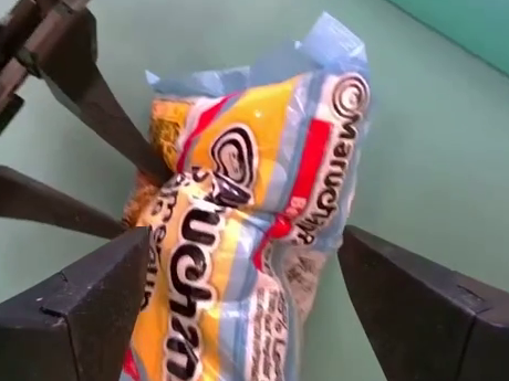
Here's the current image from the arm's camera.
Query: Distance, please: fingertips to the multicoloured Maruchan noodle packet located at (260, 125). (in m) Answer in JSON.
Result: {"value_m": 0.037}
